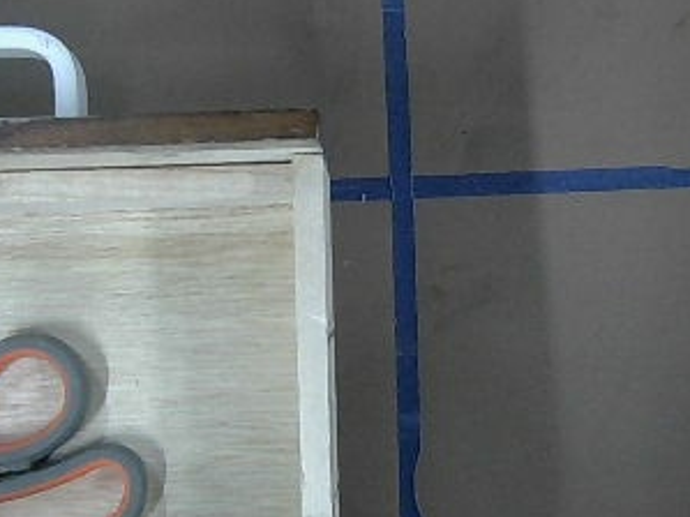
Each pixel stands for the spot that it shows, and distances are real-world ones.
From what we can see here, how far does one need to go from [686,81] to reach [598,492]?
0.614 ft

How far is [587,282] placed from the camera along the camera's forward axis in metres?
0.47

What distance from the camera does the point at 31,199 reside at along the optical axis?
13.52 inches

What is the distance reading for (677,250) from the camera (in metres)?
0.47

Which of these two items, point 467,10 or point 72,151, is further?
point 467,10

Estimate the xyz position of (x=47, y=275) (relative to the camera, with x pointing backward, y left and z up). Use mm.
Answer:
(-369, 101, -6)

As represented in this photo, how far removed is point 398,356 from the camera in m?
0.48

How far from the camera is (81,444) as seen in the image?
0.37m

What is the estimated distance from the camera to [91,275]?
36.9 centimetres

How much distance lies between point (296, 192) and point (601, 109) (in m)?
0.20

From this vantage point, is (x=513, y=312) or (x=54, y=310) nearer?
(x=54, y=310)

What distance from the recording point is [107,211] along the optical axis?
0.36 metres

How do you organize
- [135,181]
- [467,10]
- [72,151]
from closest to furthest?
[72,151] < [135,181] < [467,10]

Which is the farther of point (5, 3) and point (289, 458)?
point (5, 3)

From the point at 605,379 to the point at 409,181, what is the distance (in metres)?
0.12

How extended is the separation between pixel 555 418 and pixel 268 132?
23.5 cm

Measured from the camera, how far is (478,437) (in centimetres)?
47.9

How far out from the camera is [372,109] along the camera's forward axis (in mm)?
469

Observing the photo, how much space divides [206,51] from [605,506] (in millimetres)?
269

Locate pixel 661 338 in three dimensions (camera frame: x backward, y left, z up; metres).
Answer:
(-0.474, -0.141, -0.036)

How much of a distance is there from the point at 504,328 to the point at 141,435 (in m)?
0.18

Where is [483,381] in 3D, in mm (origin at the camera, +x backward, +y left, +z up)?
(-477, -62, -55)

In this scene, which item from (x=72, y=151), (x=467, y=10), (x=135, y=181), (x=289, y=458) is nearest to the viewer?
(x=72, y=151)
